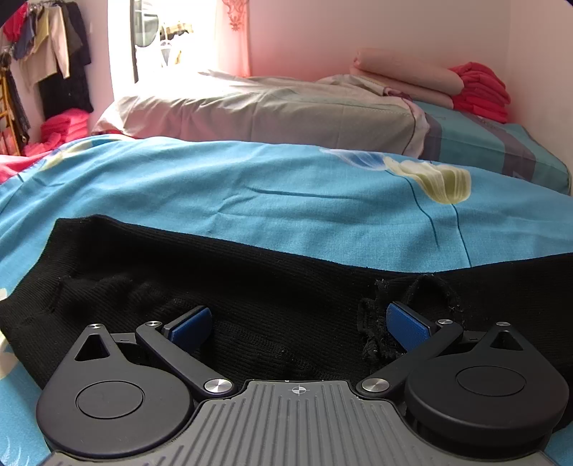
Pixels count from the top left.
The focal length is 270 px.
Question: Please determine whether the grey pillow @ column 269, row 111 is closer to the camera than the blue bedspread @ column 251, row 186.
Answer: No.

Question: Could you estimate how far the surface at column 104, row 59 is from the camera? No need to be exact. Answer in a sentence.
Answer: In camera coordinates, the surface at column 104, row 59 has a depth of 1.09 meters.

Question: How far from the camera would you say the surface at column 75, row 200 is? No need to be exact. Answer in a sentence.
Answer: The estimated depth of the surface at column 75, row 200 from the camera is 0.23 meters.

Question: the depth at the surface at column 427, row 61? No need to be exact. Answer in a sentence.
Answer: Looking through the camera, the surface at column 427, row 61 is about 0.97 meters away.

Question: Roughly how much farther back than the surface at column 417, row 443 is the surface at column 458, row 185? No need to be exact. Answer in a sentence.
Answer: The camera's distance to the surface at column 458, row 185 is greater than its distance to the surface at column 417, row 443 by 0.23 meters.

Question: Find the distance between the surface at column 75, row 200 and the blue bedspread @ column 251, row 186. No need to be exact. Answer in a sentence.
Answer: In the real scene, the surface at column 75, row 200 and the blue bedspread @ column 251, row 186 are separated by 0.21 meters, point to point.

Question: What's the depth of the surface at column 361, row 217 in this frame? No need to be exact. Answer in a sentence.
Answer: The surface at column 361, row 217 has a depth from the camera of 0.23 meters.

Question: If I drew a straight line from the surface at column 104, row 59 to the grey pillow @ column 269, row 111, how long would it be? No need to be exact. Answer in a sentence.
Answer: A string stretched from the surface at column 104, row 59 to the grey pillow @ column 269, row 111 would measure 1.51 meters.

